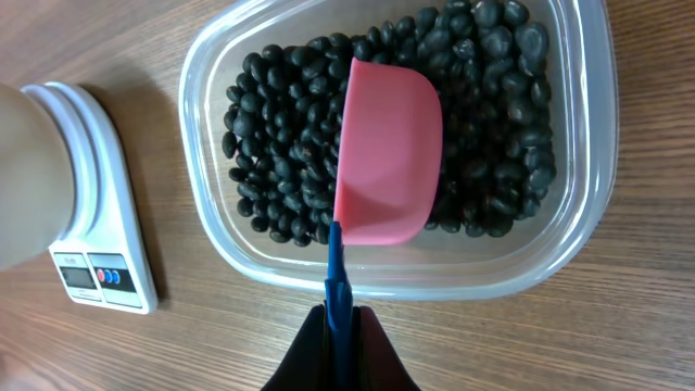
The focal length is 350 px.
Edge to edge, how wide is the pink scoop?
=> Approximately 1.4 inches.
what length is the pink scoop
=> Approximately 2.6 inches.
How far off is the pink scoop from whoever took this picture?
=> Approximately 4.8 inches.
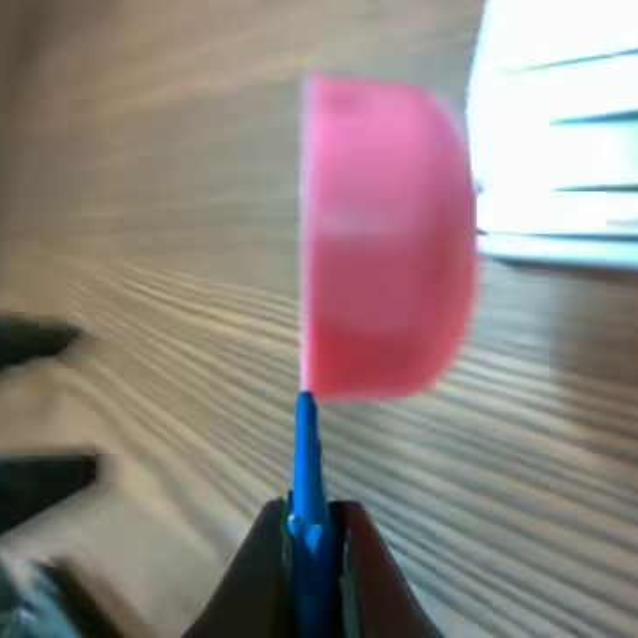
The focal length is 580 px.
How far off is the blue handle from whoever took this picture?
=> Approximately 3.1 inches.
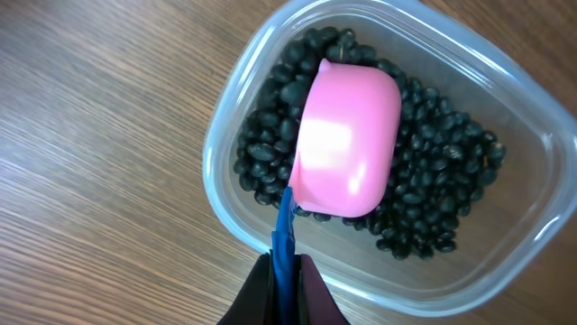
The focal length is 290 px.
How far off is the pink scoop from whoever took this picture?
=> Approximately 5.1 inches.
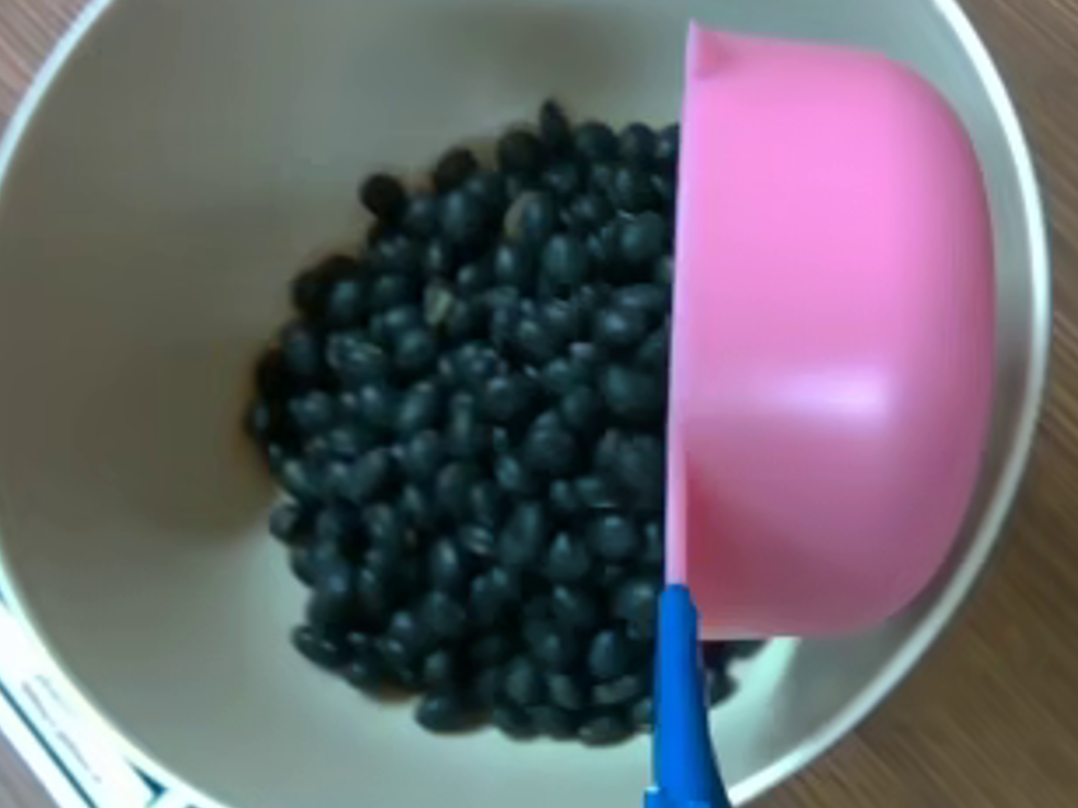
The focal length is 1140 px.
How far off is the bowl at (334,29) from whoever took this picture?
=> Approximately 8.2 inches.
